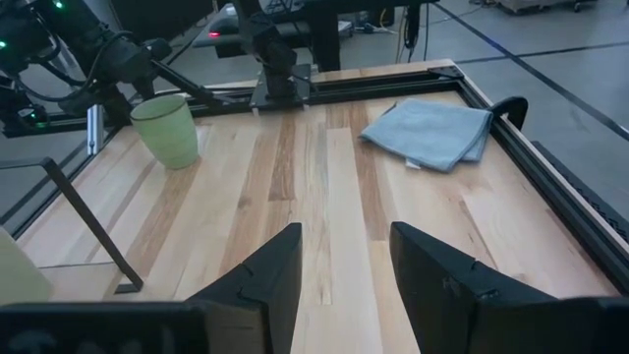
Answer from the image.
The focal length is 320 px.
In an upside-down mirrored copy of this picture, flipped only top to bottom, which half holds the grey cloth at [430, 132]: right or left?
right

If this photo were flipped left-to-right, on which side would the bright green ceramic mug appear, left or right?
right

